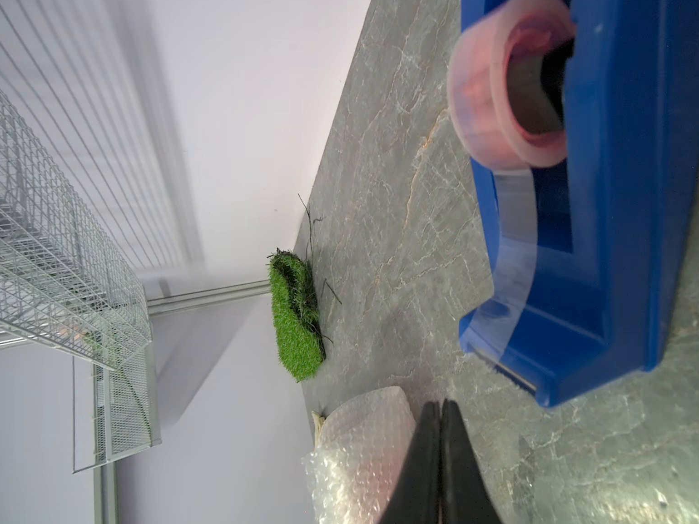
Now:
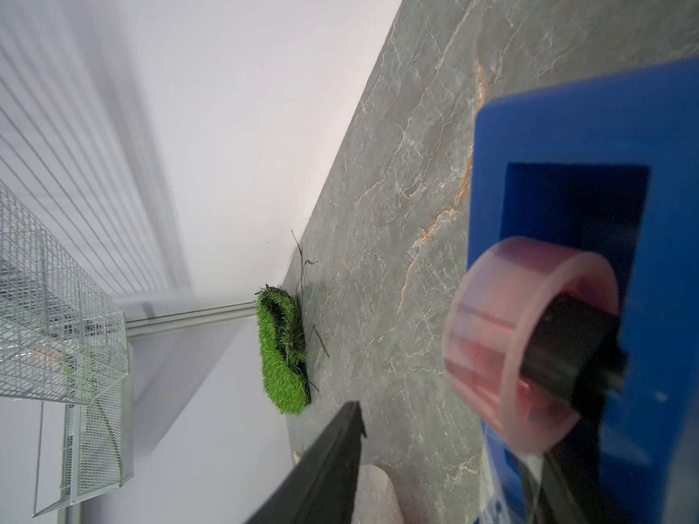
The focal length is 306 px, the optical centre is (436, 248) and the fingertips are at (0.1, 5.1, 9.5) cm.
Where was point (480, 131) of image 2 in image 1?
out of view
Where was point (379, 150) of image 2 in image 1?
[379, 79]
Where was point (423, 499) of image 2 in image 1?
[436, 392]
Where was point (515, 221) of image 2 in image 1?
[494, 2]
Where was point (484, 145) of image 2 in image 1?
out of view
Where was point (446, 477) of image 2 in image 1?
[456, 359]
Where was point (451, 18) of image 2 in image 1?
out of view
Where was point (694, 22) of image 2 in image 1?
out of view
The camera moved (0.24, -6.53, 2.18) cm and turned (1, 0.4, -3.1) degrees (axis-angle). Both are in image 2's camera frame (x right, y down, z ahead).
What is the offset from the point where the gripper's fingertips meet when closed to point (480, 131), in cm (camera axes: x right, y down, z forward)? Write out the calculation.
In image 1: out of view, so can't triangulate
Depth: about 7.6 cm
Right of the camera: about 1.1 cm
Down from the camera: about -2.7 cm
Offset = (right, down, depth) - fingertips = (1.1, -2.7, 7.6) - (0.1, 5.1, 9.5) = (1.0, -7.8, -1.9) cm
Between the fingers? no
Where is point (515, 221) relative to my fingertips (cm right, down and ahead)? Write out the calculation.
In image 1: (494, 2)
Lens distortion: small, but non-square pixels can throw off triangulation
Depth: about 7.5 cm
Right of the camera = (x - centre x) * depth / focal length = (515 - 436) * 7.5 / 306 = 1.9 cm
Down from the camera = (y - centre y) * depth / focal length = (221 - 248) * 7.5 / 306 = -0.7 cm
Offset = (right, down, depth) - fingertips = (1.9, -0.7, 7.5) - (0.1, 5.1, 9.5) = (1.8, -5.8, -2.0) cm
Between the fingers? no
